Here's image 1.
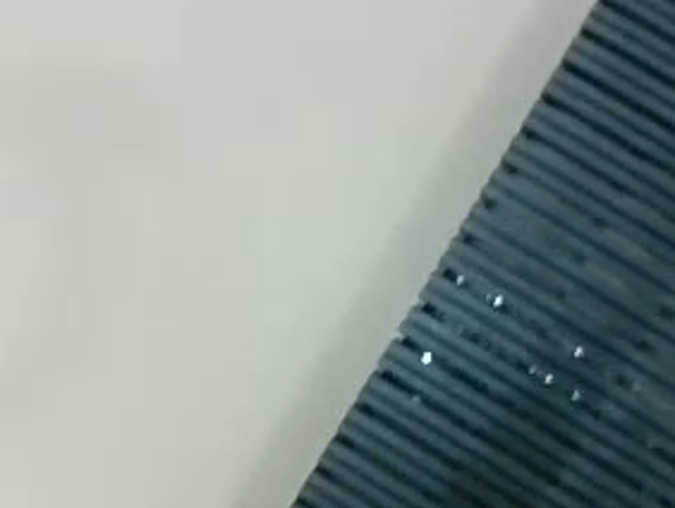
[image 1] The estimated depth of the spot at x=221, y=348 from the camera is 14.7 in.
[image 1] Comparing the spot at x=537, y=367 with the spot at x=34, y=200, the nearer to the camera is the spot at x=537, y=367.
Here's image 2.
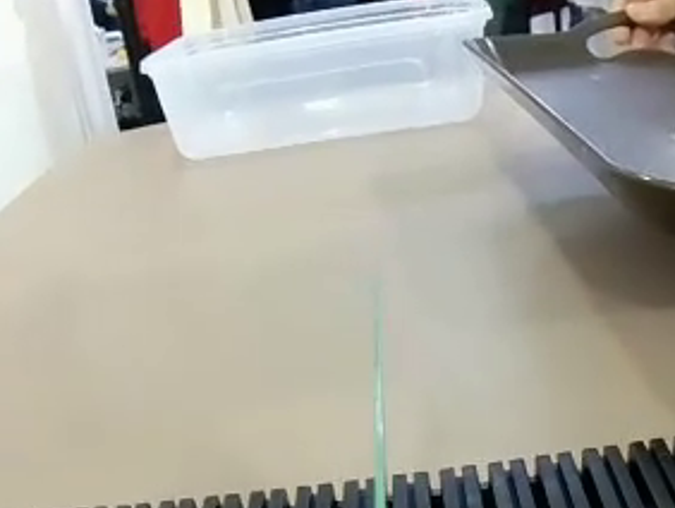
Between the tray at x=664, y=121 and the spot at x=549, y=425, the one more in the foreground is the spot at x=549, y=425.
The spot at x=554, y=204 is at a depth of 21.8 in.
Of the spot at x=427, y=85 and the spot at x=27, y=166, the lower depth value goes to the spot at x=427, y=85.
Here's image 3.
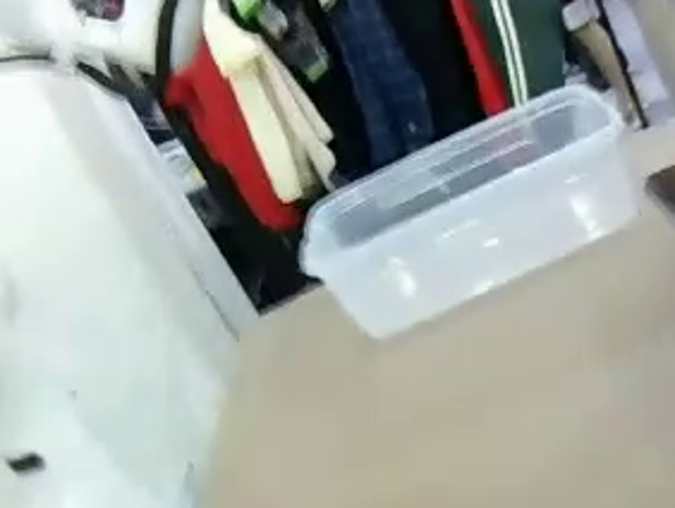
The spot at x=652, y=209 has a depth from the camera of 31.2 in.
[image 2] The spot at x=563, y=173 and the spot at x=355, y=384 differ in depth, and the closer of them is the spot at x=355, y=384.
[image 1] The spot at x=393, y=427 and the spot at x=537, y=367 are 2.4 in apart.
